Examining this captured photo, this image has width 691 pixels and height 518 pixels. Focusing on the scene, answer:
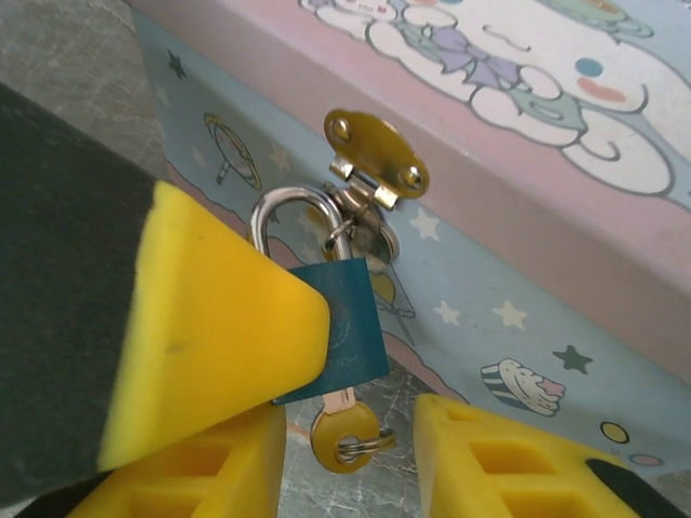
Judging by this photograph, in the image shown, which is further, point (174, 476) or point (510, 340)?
point (510, 340)

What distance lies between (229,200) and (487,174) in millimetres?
86

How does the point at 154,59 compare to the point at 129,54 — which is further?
the point at 129,54

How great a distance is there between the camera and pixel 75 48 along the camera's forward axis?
23.9cm

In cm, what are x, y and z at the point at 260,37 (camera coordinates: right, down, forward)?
(-1.7, -4.2, 8.0)

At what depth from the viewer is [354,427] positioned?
8.6 cm

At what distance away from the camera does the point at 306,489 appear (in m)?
0.16

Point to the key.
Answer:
(341, 440)

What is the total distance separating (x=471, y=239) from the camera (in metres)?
0.08

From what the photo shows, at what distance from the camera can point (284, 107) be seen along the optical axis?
0.09m

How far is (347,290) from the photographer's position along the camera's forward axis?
8.4 centimetres

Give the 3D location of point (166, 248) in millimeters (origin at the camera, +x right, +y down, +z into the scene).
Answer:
(-22, -1, 50)

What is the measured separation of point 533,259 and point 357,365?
0.04m

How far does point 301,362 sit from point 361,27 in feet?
0.20

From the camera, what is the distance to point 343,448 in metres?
0.09

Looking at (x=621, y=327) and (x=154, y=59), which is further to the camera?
(x=154, y=59)

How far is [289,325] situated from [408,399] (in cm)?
11.4

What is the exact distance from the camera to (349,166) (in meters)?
0.09

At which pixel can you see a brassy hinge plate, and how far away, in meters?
[378,155], 0.078 meters
